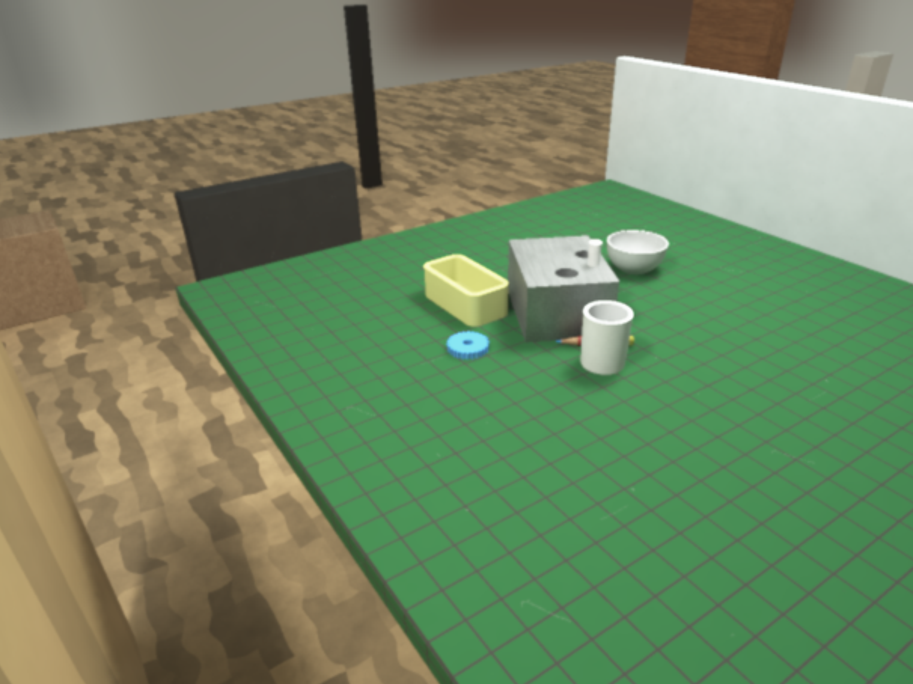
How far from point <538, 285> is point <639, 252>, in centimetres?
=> 28.9
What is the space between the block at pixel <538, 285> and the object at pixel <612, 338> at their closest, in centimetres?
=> 2.9
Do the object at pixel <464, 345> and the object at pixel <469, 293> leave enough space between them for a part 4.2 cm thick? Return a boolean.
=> False
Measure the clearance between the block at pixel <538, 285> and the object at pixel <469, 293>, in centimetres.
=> 1.0
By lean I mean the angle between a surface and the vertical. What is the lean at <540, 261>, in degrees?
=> 90
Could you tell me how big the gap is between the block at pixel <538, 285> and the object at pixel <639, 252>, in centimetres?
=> 5.4
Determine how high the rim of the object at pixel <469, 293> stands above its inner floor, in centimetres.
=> 3.6
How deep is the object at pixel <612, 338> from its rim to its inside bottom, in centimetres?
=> 6.0
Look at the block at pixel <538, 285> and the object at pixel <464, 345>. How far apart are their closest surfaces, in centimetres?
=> 4.4
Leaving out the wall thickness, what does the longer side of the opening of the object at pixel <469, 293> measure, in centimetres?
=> 10.5
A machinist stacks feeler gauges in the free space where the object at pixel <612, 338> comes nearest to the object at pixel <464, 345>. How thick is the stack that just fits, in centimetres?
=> 10.5
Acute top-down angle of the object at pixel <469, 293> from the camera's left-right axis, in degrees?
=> 56
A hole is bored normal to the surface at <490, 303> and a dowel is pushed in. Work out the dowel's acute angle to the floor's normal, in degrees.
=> 90
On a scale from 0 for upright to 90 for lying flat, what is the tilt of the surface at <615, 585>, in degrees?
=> 90
